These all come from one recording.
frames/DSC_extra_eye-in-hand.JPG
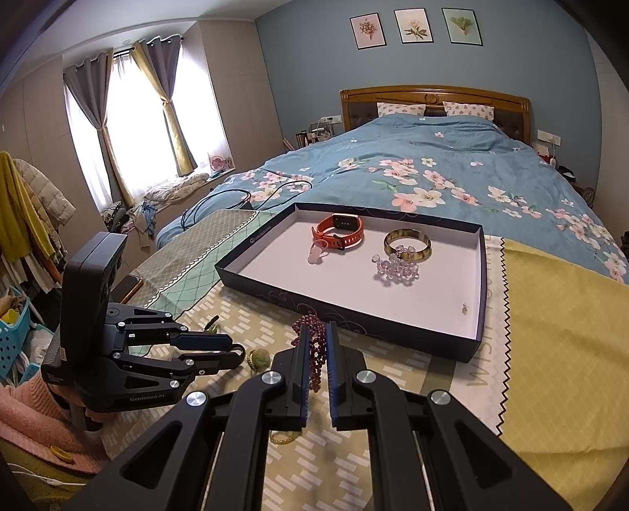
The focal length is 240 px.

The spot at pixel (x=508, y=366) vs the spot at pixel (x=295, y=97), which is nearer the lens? the spot at pixel (x=508, y=366)
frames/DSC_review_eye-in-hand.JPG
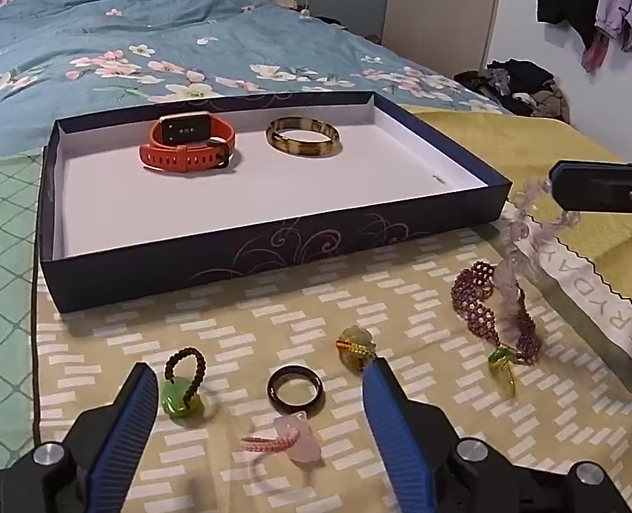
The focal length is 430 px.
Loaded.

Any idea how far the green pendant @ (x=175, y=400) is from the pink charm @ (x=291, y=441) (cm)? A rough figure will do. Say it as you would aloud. five centimetres
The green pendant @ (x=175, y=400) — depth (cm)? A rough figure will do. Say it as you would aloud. fifteen centimetres
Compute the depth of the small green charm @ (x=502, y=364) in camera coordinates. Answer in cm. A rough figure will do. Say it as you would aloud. nineteen centimetres
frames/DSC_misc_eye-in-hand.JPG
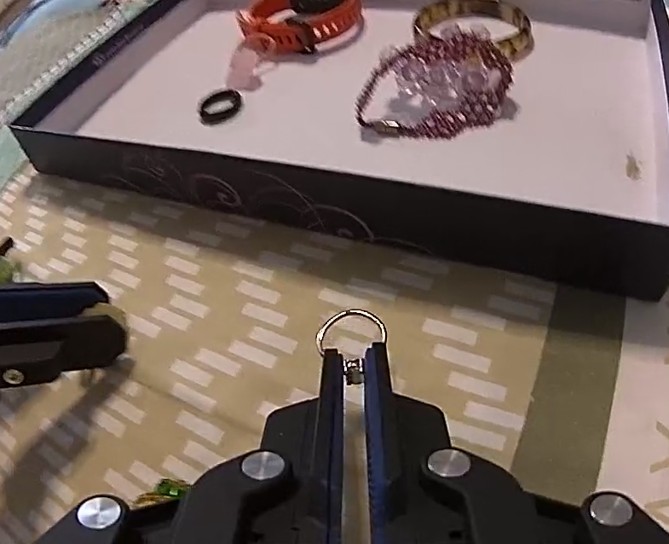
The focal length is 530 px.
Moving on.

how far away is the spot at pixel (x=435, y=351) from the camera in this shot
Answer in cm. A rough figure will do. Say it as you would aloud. fourteen centimetres
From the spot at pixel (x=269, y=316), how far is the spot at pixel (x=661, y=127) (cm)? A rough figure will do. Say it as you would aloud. sixteen centimetres
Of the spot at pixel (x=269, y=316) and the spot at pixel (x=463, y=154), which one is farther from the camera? the spot at pixel (x=463, y=154)
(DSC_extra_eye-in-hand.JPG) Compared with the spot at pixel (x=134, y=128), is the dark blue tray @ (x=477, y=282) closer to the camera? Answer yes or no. yes
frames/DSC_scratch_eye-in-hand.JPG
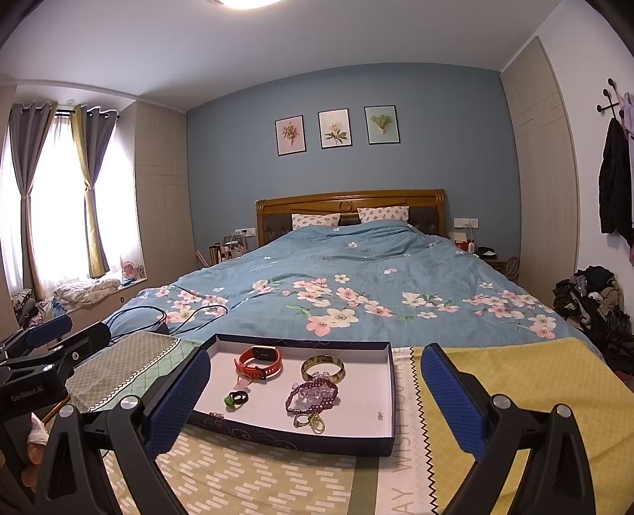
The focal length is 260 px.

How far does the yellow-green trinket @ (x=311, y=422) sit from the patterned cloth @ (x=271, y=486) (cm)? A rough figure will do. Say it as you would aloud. ten centimetres
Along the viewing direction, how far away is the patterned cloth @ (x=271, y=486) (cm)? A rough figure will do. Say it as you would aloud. sixteen centimetres
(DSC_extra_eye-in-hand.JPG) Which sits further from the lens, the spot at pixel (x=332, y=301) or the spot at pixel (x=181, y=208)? the spot at pixel (x=181, y=208)
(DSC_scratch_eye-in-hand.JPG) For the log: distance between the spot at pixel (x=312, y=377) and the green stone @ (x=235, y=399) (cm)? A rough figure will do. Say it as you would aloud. eleven centimetres
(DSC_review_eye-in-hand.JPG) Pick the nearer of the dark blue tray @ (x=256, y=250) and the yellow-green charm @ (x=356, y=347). the yellow-green charm
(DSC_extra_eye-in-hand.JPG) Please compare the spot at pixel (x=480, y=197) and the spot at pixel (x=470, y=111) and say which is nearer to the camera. the spot at pixel (x=480, y=197)
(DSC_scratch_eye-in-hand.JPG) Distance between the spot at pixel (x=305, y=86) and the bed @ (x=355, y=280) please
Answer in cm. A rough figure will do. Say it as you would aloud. two hundred twenty-four centimetres
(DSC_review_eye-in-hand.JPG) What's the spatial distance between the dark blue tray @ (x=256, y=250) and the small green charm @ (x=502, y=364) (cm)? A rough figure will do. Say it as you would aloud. thirteen centimetres
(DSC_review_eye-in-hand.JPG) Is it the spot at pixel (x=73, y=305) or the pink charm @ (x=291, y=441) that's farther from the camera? the spot at pixel (x=73, y=305)
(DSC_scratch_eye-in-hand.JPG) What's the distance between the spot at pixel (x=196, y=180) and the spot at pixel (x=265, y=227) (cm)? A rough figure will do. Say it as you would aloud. one hundred fourteen centimetres
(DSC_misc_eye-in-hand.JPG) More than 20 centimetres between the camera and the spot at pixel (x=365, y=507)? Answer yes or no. no
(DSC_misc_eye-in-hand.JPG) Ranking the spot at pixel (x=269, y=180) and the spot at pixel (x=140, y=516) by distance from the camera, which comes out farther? the spot at pixel (x=269, y=180)
